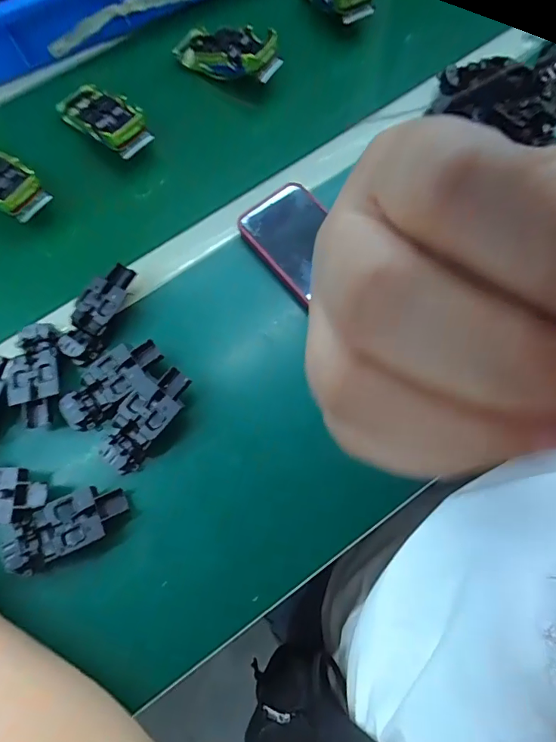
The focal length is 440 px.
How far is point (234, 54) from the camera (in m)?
0.476
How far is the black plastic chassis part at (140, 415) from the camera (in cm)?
37.9
